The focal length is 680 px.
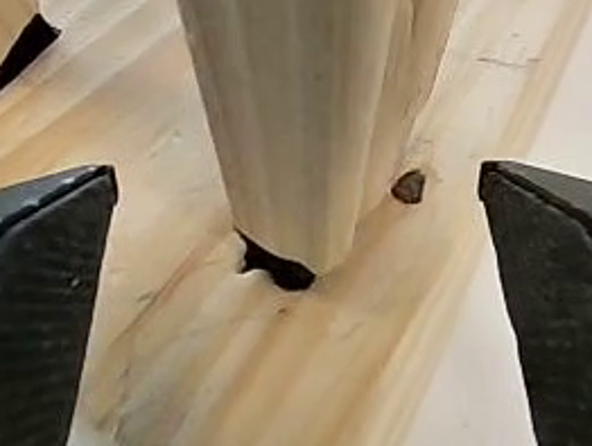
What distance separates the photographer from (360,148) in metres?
0.087

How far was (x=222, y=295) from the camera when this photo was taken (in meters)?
0.123

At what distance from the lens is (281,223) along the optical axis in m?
0.102

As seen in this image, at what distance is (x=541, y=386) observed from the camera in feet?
0.293

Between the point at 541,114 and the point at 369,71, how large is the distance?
10.3 centimetres

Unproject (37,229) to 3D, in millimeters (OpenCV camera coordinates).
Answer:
(-30, 1, 79)

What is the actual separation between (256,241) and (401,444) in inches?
1.82

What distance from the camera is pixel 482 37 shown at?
0.156 m

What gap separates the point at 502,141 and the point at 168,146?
7.0 centimetres

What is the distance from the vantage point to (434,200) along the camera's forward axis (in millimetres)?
131

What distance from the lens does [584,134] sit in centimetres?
16.5

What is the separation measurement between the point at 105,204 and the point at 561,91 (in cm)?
12.4

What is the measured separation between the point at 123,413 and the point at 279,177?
50 mm

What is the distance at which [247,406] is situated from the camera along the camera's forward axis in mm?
113

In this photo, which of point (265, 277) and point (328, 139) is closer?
point (328, 139)

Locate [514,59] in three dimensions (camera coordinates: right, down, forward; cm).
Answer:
(4.9, -3.6, 15.1)

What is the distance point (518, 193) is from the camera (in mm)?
93

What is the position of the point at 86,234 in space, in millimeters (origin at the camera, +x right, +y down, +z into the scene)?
(-29, 1, 94)

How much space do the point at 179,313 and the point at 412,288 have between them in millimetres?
41
